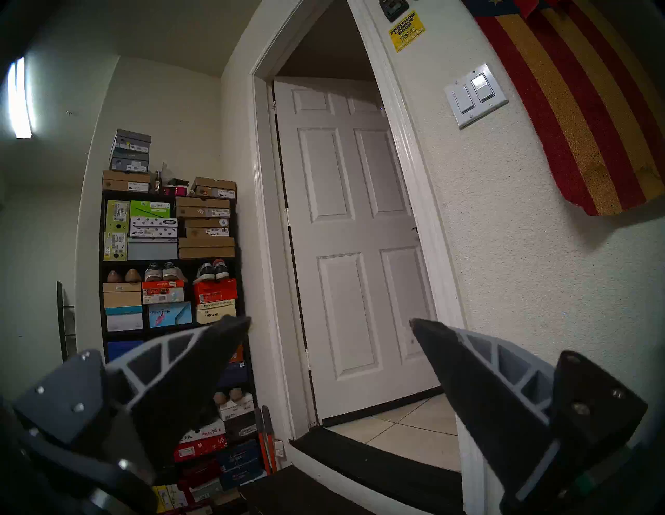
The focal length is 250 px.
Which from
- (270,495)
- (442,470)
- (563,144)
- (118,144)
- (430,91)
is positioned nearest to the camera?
(563,144)

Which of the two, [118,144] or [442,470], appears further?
[118,144]

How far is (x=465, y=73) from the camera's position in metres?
0.50

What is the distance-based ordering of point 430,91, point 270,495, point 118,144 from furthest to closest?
1. point 118,144
2. point 270,495
3. point 430,91

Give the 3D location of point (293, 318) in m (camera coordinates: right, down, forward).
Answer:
(-0.179, 0.306, 1.221)

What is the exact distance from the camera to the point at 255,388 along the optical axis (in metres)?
1.36

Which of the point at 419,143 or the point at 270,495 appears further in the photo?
the point at 270,495

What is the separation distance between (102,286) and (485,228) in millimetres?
1505

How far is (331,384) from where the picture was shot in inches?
45.77

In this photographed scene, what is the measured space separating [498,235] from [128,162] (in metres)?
1.68

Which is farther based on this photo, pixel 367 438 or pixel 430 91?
pixel 367 438

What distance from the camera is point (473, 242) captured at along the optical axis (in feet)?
1.65

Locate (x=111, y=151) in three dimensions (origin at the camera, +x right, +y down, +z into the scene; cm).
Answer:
(-126.6, -60.6, 123.7)

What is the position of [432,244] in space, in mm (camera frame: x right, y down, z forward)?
(229, -27, 558)

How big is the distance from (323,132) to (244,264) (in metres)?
0.91

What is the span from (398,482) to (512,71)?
1.09 m

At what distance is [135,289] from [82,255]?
47.2 centimetres

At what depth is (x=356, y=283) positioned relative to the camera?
4.237 ft

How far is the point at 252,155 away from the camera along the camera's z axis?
4.476 ft

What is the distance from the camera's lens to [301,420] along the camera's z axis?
1101 millimetres

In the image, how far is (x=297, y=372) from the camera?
3.798 ft

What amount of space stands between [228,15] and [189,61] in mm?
552

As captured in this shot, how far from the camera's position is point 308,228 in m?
1.32
